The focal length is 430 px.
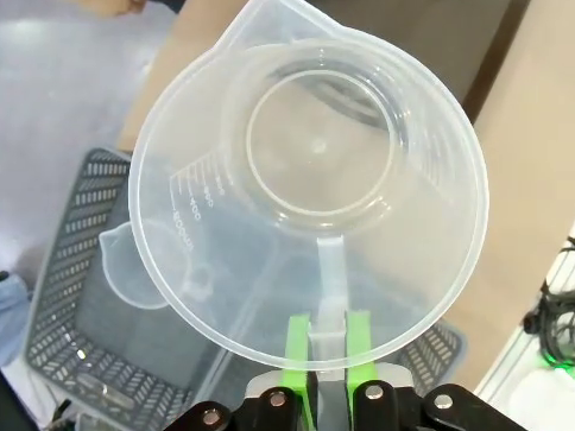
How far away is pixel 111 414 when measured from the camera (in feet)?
1.506

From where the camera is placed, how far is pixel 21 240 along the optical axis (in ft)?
5.052

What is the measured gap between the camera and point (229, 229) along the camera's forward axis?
0.155 m

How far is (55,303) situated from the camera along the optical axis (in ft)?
1.572

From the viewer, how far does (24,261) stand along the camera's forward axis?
155.4 centimetres

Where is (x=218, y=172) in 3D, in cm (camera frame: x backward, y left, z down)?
(-15.3, 2.5, -1.5)

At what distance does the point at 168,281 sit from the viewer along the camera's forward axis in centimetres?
11.3

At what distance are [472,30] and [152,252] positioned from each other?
51.5 cm

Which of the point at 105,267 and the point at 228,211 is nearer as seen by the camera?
the point at 228,211

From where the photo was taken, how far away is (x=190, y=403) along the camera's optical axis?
1.789 feet

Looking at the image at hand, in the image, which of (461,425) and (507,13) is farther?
(507,13)

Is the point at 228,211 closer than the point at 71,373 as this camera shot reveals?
Yes

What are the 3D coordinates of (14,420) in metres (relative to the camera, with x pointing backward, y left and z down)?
(-1.194, 0.974, 0.723)

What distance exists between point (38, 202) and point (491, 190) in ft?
5.238

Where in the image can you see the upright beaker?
(308, 189)

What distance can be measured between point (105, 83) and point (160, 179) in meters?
1.542

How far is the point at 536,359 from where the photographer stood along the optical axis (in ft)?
2.213

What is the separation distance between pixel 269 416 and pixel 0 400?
1.606 m
